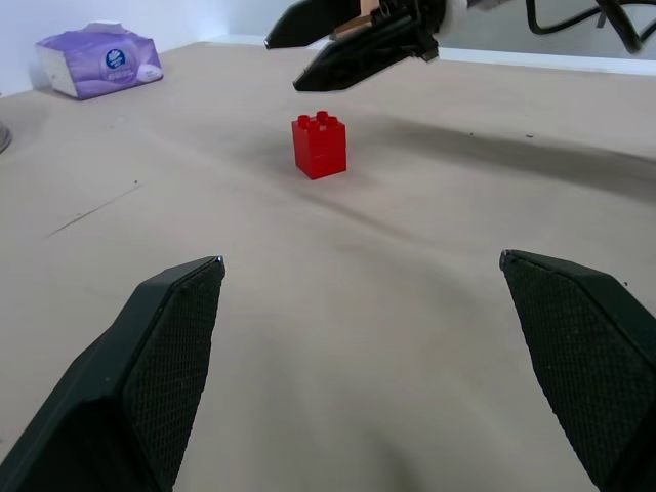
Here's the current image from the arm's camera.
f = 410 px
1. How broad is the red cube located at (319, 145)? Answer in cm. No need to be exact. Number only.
4
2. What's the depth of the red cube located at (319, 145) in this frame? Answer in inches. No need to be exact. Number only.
11
